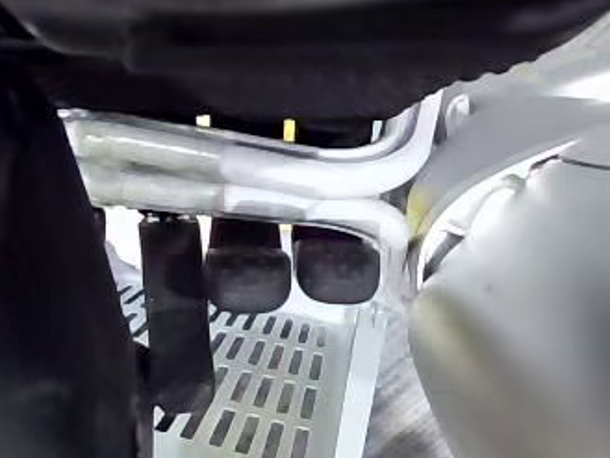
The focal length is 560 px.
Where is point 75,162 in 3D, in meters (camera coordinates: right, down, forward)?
(-0.026, -0.007, 0.061)

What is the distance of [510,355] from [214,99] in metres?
0.059

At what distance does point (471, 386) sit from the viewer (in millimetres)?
93

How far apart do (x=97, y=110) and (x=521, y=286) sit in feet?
0.229

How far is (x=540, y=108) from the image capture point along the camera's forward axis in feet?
0.367

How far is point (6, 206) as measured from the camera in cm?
4.8

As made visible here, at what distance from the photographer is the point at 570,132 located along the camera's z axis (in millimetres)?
106

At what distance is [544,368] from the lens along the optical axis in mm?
85

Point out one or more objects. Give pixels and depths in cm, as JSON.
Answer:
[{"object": "basket handle", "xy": [217, 195], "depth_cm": 8.9}]

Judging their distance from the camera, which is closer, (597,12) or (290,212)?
(597,12)

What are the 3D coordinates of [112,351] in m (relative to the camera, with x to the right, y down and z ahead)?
(-0.023, 0.014, 0.065)

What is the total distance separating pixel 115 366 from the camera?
0.219 feet

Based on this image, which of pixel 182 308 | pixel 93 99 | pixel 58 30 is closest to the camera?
pixel 58 30

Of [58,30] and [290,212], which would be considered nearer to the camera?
[58,30]

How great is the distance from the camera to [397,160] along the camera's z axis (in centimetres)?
8.9

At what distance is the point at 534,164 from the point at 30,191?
8.6 cm

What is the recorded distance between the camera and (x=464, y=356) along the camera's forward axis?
0.096 metres
